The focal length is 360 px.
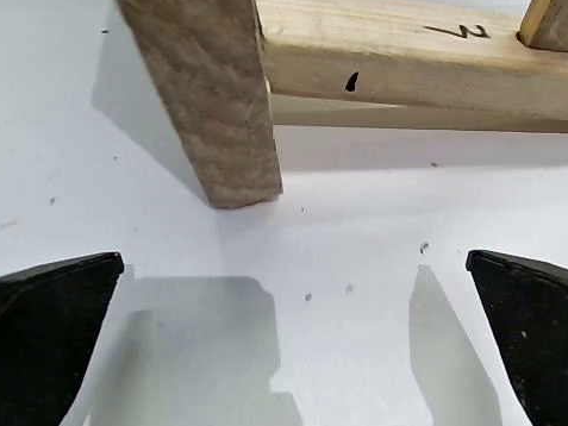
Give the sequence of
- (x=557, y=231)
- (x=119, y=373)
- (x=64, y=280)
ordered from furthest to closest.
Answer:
(x=557, y=231)
(x=119, y=373)
(x=64, y=280)

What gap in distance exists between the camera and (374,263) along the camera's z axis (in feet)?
0.39

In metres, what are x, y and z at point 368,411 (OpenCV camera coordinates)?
(0.023, 0.054, 0.095)

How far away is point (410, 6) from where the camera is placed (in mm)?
132

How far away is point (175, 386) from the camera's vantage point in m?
0.10

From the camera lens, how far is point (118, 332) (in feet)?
0.35

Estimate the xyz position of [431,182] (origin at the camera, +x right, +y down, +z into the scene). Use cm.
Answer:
(5.6, -1.1, 13.8)

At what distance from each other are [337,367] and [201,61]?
87mm

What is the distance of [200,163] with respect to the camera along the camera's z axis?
11.0 cm

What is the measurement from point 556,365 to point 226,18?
92 millimetres

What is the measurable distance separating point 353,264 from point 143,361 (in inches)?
2.78

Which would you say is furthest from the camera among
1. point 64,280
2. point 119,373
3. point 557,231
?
point 557,231

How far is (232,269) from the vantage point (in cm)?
11.7

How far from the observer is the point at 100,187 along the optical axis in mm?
134

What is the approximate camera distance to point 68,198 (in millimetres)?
131

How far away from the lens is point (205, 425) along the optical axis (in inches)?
3.64

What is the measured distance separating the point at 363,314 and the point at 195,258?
5.7cm

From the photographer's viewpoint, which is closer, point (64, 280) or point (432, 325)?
point (64, 280)

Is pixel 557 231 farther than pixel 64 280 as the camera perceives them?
Yes

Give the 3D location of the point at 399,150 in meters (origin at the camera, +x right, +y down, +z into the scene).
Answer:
(0.046, -0.025, 0.147)

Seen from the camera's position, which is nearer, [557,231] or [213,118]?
[213,118]

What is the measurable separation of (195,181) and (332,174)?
52 mm
